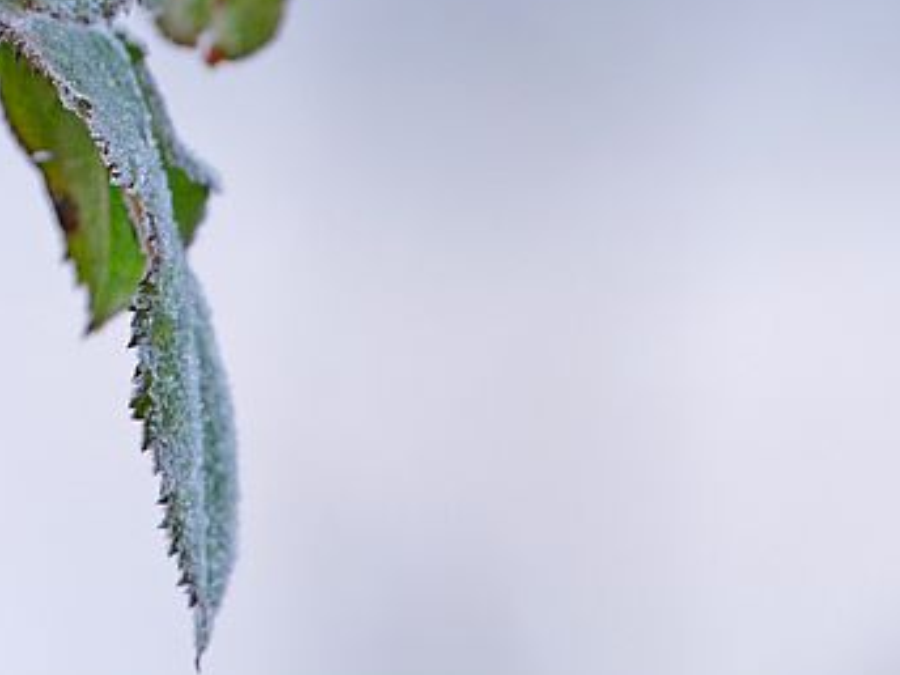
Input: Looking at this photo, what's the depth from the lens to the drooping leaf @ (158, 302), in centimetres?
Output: about 23.9 cm
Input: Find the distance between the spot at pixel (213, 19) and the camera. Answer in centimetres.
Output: about 32.0 cm
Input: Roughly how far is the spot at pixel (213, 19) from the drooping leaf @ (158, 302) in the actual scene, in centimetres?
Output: about 8.3 cm
